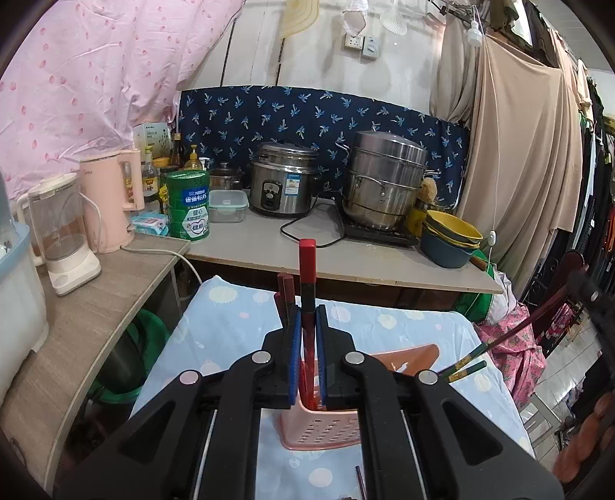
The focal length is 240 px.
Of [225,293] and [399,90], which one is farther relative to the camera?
[399,90]

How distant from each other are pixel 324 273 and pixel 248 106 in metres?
0.83

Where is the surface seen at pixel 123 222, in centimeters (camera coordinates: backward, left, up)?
(-46.3, 46.9, 6.9)

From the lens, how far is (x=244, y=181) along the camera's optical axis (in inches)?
40.39

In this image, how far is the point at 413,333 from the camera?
46.6 centimetres

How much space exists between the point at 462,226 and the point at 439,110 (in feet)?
2.17

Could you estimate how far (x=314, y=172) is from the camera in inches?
33.04

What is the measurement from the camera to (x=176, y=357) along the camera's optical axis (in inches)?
12.33

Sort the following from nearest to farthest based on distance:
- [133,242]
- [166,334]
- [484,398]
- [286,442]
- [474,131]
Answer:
[286,442]
[484,398]
[133,242]
[166,334]
[474,131]

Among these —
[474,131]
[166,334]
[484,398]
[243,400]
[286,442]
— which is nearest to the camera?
[243,400]

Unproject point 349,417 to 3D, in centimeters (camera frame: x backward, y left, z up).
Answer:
(-17.7, -3.8, -15.6)

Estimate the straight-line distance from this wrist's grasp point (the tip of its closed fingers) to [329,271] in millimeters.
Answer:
479

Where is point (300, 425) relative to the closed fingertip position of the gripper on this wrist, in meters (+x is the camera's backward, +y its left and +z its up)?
(-0.055, 0.008, -0.138)

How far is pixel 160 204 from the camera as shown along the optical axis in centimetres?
69.8

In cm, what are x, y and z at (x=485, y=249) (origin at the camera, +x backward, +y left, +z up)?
(-110.5, -103.7, -0.2)

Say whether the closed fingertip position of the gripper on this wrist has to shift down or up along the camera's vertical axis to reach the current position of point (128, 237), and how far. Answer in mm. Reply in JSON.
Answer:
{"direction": "up", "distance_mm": 65}

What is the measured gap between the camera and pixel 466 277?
0.70 m

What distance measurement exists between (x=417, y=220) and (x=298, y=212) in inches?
19.41

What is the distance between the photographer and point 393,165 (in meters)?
0.68

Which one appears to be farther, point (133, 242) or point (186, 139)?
point (186, 139)

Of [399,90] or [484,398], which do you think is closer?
[484,398]

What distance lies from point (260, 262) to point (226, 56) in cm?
108.6

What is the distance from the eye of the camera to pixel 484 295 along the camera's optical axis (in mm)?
776

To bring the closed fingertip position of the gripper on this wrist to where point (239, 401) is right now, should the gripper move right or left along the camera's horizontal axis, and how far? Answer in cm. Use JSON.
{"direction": "left", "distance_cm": 1.9}

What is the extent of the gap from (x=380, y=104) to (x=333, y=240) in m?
0.69

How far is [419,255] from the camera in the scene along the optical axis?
30.91 inches

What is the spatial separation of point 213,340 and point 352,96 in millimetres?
1046
